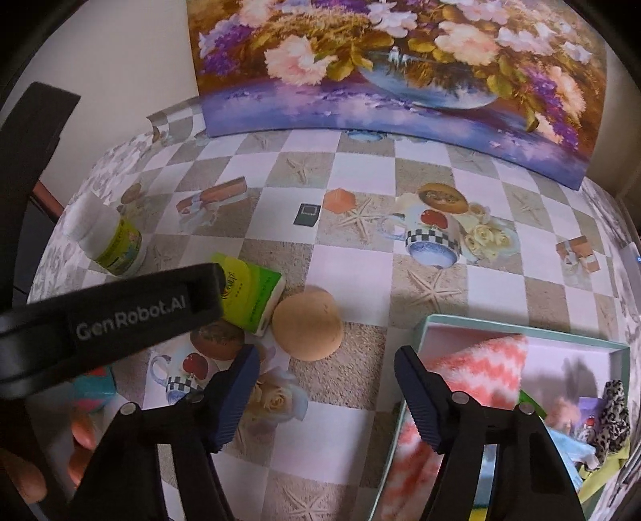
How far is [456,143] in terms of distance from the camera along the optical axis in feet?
0.798

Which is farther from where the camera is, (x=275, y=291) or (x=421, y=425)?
(x=275, y=291)

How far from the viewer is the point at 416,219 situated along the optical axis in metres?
0.206

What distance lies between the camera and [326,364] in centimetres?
16.8

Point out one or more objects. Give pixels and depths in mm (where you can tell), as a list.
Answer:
- round tan sponge (307, 329): 163 mm
- coral zigzag towel (473, 365): 116 mm
- green tissue pack (252, 297): 167 mm
- flower painting (401, 60)
- teal-rimmed box (521, 329): 134 mm

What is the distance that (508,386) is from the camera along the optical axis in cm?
11.2

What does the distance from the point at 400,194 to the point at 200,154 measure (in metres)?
0.280

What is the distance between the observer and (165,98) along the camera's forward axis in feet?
1.058

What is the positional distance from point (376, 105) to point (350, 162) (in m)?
0.091

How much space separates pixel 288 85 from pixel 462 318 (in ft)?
1.023

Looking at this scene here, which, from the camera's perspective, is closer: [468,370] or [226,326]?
[468,370]

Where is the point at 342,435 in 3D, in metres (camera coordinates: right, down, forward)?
(0.012, 0.106, 0.146)

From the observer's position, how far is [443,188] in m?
0.218

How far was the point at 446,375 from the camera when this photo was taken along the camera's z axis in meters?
0.116

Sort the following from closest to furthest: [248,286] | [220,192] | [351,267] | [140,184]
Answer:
[248,286], [351,267], [220,192], [140,184]

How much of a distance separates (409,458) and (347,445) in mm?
45

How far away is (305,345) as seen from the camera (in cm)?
16.1

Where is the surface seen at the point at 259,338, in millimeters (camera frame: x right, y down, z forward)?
(-50, 43, 179)
